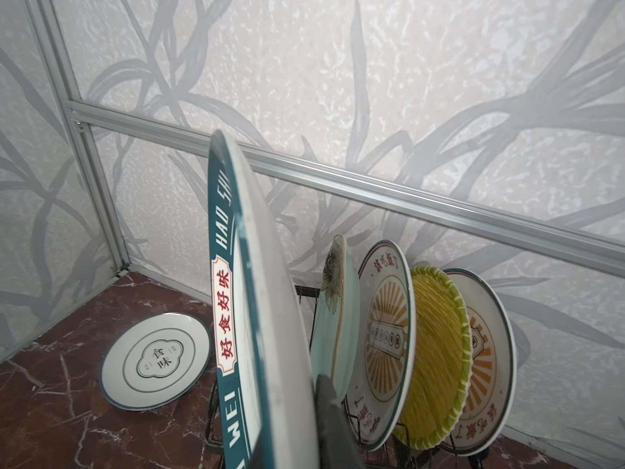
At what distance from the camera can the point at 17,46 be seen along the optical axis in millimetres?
448

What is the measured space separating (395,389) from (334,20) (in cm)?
40.7

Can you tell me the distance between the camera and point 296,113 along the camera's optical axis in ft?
1.360

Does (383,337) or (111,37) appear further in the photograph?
(111,37)

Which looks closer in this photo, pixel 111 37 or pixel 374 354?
pixel 374 354

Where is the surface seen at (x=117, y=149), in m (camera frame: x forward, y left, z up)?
(0.571, 0.437, 0.177)

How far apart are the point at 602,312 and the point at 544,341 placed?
0.283 ft

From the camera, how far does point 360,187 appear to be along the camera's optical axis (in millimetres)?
398

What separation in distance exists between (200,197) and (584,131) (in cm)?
60.8

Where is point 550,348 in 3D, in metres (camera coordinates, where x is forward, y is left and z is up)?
(0.457, -0.399, -0.179)

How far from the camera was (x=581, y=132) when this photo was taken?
31.9 centimetres

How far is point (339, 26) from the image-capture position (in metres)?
0.346

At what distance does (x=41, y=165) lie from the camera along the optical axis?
527mm

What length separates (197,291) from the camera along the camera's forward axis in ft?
2.326

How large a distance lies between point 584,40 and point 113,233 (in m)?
0.936

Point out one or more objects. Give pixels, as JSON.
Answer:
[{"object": "mint plate", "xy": [335, 316]}]

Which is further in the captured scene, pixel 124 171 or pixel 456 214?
pixel 124 171

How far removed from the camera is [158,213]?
62.9 cm
